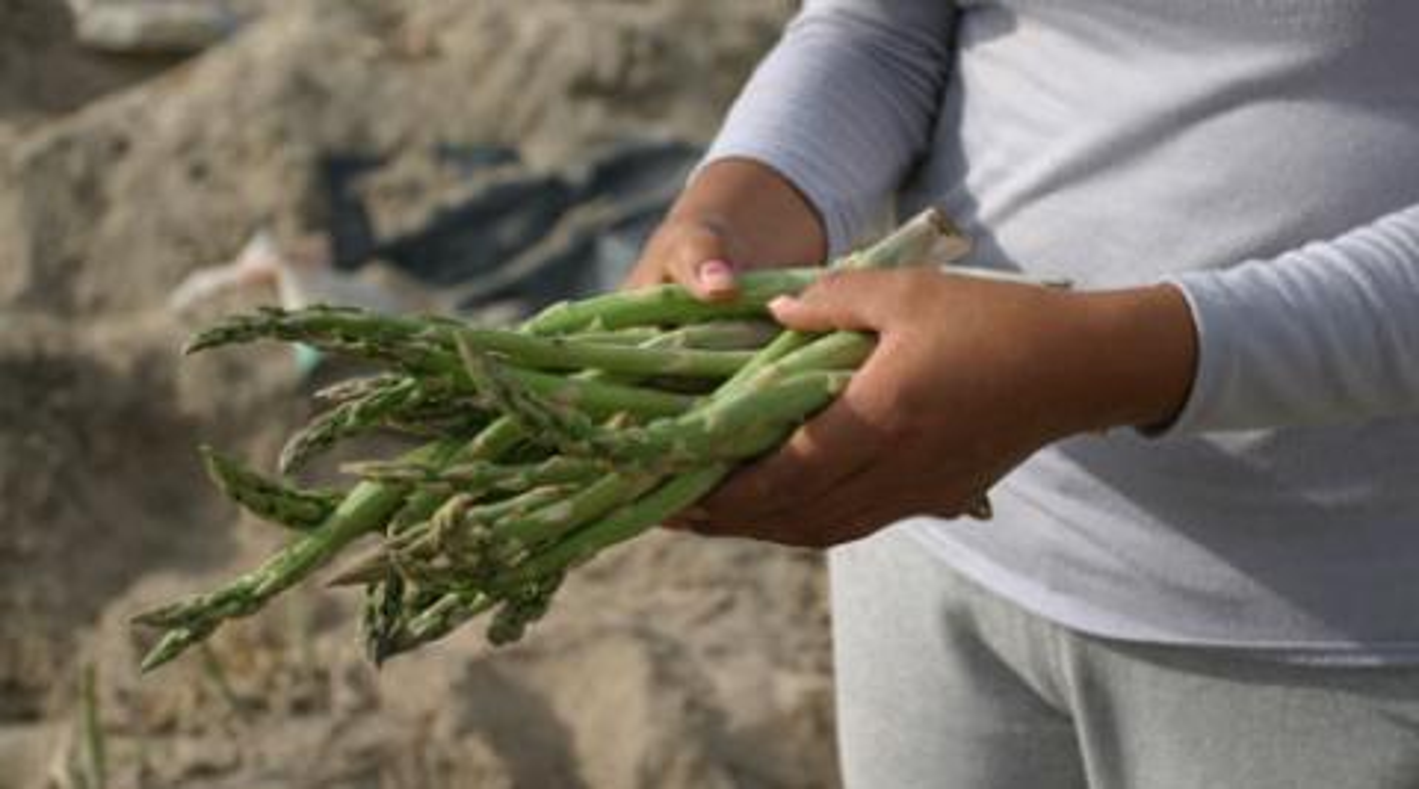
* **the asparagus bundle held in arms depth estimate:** 111.3 cm
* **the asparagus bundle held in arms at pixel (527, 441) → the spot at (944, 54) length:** 26.8 cm
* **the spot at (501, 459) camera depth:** 110.9 cm
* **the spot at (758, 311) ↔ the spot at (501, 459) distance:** 10.6 cm
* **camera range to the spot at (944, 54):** 129.2 cm
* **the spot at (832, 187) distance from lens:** 127.2 cm
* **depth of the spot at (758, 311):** 115.9 cm
